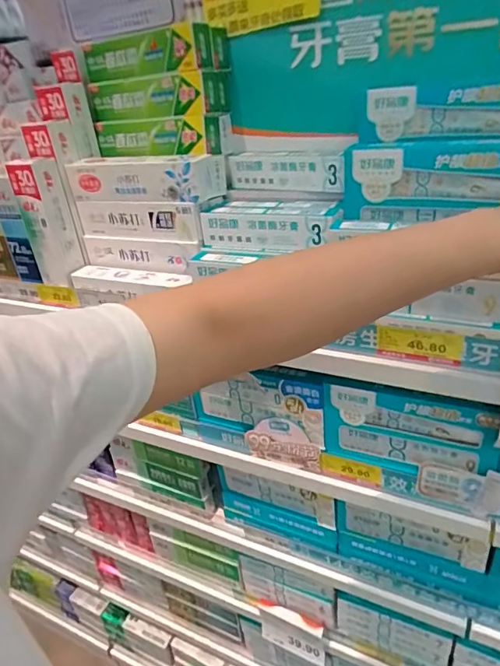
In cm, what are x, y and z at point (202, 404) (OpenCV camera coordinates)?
(-8.0, 11.9, 77.6)

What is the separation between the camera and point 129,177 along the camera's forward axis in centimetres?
67.6

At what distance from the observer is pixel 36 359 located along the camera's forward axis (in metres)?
0.274

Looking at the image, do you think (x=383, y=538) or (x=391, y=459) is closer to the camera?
(x=391, y=459)

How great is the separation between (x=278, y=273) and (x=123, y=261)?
0.445 m

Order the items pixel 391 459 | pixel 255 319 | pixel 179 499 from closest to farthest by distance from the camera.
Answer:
pixel 255 319 < pixel 391 459 < pixel 179 499

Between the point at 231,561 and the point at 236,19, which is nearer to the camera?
the point at 236,19

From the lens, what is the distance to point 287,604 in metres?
0.929

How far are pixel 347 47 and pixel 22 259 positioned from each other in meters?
0.600

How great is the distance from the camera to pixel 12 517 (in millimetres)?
279

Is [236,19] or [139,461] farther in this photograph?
[139,461]

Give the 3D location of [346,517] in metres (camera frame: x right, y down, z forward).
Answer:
(0.155, 0.297, 0.747)

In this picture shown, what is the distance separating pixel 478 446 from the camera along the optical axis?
57.3cm

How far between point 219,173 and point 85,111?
26.4cm

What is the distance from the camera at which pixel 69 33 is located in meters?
1.012

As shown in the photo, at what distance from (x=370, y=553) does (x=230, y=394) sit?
0.351 m

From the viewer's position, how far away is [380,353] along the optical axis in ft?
1.808

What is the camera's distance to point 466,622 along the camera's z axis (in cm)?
70.0

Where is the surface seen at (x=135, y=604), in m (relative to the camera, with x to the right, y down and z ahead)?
(-0.309, 0.736, 1.256)

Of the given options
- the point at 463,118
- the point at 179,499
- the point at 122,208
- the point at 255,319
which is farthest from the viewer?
the point at 179,499

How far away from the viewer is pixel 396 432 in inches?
24.11

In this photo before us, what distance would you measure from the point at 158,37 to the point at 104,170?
0.203 metres

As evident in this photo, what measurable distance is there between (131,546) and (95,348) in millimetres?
978
